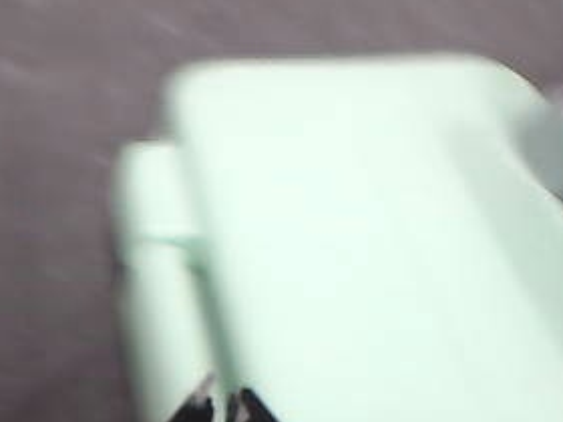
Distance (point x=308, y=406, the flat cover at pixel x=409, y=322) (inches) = 1.9
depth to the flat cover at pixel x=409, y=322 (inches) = 11.7
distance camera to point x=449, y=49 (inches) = 22.8
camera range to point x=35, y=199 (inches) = 16.8
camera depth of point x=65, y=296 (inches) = 15.4
